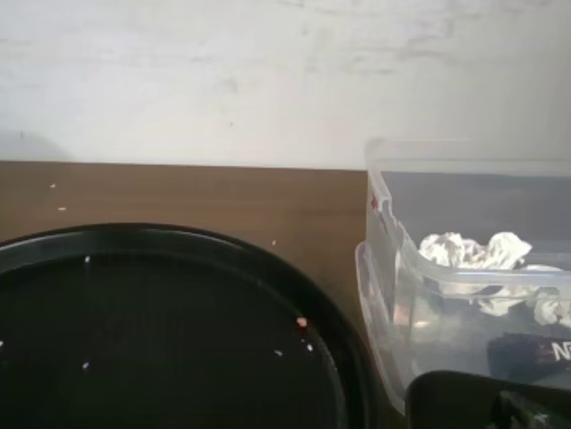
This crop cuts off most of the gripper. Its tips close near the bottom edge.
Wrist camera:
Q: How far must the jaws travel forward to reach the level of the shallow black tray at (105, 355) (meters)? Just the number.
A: 0.209
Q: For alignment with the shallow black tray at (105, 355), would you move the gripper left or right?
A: left
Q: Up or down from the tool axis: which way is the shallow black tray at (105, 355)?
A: down
